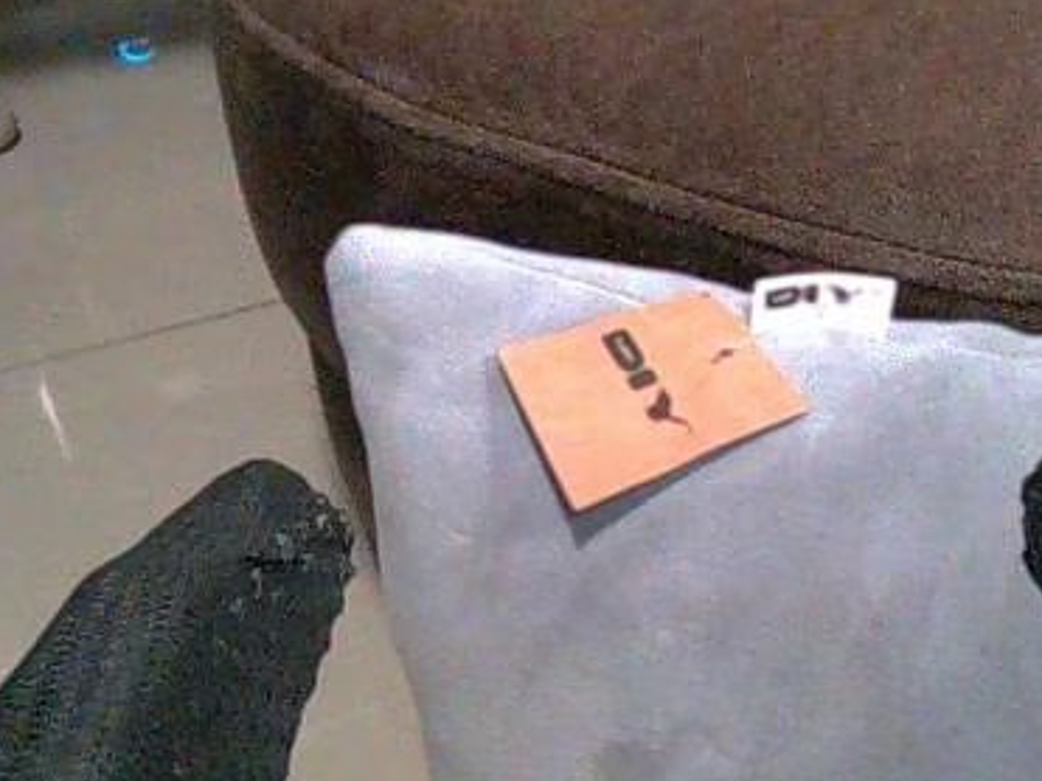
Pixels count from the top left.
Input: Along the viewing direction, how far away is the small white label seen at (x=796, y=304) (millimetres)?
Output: 249 millimetres.
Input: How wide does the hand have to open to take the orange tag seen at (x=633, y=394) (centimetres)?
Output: 5.1 centimetres.
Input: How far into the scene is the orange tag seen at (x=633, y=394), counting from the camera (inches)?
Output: 9.4 inches.
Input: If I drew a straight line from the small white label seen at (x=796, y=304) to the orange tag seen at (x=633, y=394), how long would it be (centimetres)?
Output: 4.2 centimetres.
